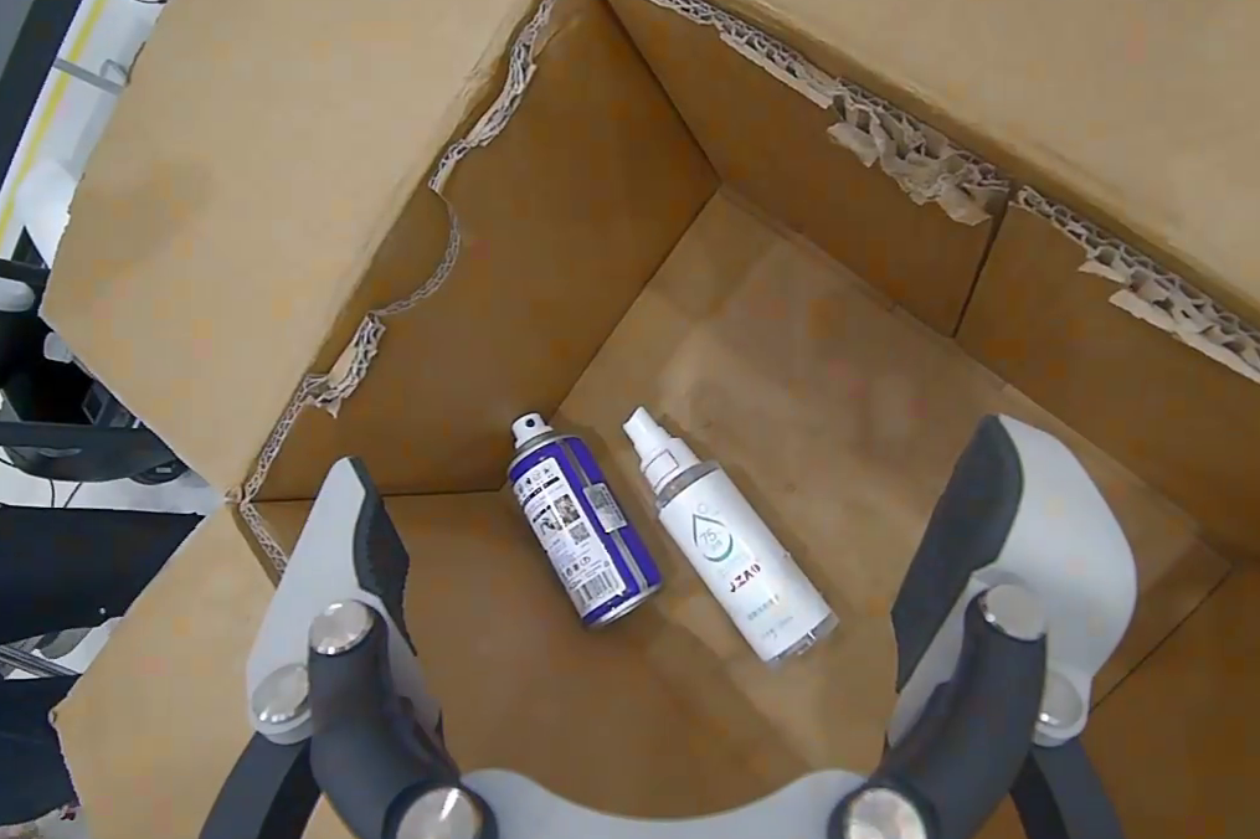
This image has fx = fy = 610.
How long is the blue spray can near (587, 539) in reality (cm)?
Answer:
Probably 11.6 cm.
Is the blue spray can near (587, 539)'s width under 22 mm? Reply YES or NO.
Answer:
NO
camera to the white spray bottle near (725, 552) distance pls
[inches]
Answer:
Somewhere near 10.4 in.
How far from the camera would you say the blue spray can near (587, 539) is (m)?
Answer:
About 0.286 m from the camera.
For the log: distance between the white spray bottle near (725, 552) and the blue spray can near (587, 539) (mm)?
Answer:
approx 67 mm
